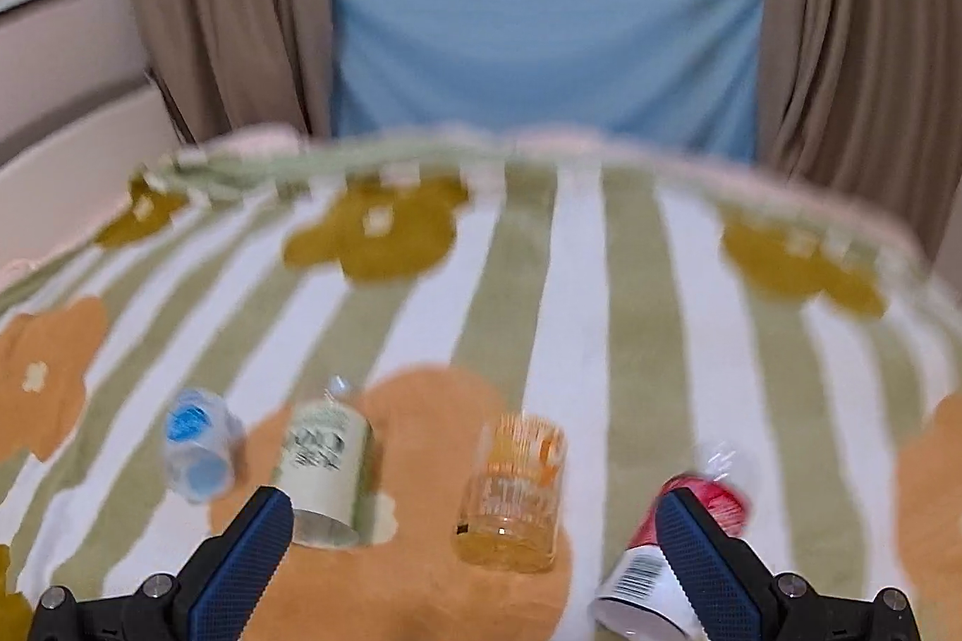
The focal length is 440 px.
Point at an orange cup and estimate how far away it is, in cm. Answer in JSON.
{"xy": [512, 493], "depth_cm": 22.7}
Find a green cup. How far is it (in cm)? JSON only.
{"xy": [329, 468], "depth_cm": 25.4}
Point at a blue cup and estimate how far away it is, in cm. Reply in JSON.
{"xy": [201, 447], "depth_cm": 27.0}
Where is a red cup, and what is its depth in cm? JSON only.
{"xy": [644, 588], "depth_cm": 17.8}
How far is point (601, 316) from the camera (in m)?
0.392
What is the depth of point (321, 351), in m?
0.401
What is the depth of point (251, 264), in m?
0.513
